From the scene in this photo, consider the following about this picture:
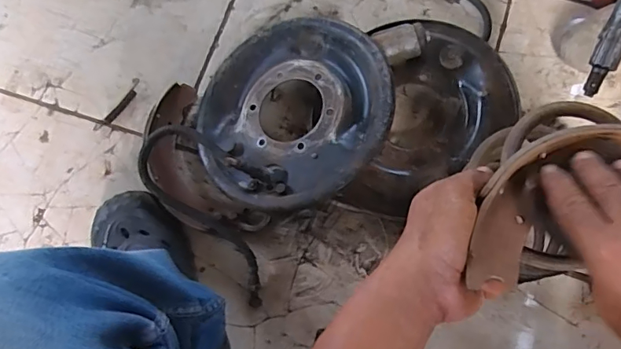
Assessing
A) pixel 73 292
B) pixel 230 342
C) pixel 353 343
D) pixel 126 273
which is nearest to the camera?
pixel 73 292

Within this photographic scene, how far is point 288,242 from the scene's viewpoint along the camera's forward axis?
2.176 feet

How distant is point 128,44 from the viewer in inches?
29.38

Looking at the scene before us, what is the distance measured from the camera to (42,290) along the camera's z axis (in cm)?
23.2

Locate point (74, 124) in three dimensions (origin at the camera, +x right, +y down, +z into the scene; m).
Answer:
(-0.340, -0.072, 0.718)

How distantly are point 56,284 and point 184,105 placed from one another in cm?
48.4

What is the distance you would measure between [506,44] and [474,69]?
0.111 m

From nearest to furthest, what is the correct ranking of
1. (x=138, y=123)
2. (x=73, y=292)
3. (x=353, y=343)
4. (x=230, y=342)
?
1. (x=73, y=292)
2. (x=353, y=343)
3. (x=230, y=342)
4. (x=138, y=123)

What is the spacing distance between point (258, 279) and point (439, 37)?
397 millimetres

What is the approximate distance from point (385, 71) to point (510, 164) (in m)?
0.311

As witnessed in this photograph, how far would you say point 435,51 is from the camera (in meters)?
0.638

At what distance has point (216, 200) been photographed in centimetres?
66.7

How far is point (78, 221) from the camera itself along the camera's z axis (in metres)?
0.684

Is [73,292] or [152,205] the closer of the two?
[73,292]

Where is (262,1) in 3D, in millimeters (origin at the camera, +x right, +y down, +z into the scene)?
(-72, -261, 741)

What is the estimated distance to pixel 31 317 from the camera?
0.210m

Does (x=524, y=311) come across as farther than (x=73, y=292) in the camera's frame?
Yes

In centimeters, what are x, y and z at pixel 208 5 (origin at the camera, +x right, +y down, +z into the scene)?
(-15.3, -25.5, 74.5)

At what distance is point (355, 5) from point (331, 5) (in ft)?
0.121

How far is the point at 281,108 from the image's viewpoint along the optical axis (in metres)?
0.703

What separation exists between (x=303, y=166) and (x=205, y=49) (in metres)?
0.262

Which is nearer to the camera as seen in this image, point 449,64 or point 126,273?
point 126,273

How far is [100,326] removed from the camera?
241 millimetres
